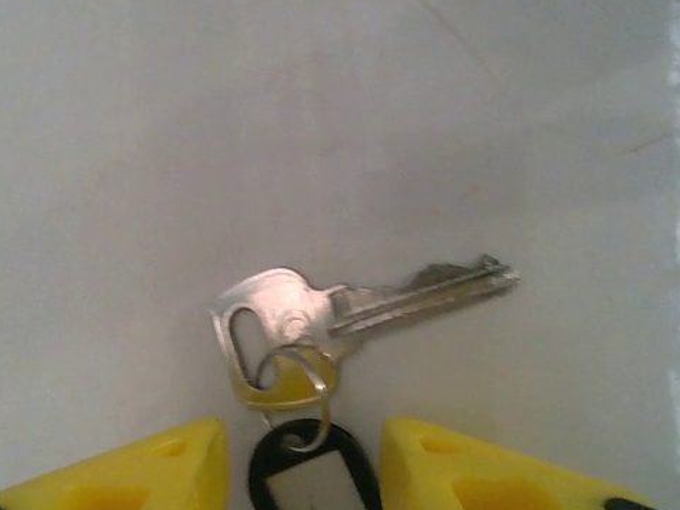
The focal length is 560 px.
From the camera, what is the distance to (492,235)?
0.094m

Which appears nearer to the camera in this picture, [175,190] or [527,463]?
[527,463]

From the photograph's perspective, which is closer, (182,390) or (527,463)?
(527,463)

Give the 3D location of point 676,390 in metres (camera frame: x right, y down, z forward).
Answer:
(0.053, 0.021, 0.092)

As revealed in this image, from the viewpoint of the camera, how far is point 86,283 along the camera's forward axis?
0.351ft

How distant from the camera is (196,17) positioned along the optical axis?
0.099 metres

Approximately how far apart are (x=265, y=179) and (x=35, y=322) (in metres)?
0.057

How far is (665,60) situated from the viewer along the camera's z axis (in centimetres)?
8.8

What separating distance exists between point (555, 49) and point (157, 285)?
0.080 meters

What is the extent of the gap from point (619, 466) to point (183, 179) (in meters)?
0.088

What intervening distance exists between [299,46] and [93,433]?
85 mm

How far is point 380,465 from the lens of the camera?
9.6 centimetres

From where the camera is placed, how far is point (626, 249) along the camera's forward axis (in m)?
0.091

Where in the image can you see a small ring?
(287, 389)

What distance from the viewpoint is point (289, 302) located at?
3.95 inches

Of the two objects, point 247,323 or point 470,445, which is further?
point 247,323

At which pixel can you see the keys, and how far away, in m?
(295, 310), 0.100 m

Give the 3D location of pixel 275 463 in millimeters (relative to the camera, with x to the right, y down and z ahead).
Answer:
(-12, 38, 103)

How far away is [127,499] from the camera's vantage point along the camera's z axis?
0.071 m
